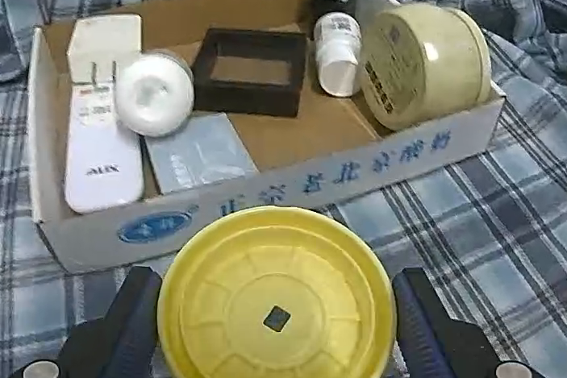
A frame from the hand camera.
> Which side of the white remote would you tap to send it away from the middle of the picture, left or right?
Right.
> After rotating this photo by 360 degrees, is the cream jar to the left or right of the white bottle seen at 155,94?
Right.
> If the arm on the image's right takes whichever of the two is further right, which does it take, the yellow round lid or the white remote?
The yellow round lid.
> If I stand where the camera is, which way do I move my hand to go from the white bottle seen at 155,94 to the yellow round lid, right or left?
Right.
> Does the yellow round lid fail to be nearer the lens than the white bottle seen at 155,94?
No.
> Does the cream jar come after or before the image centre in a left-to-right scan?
After.
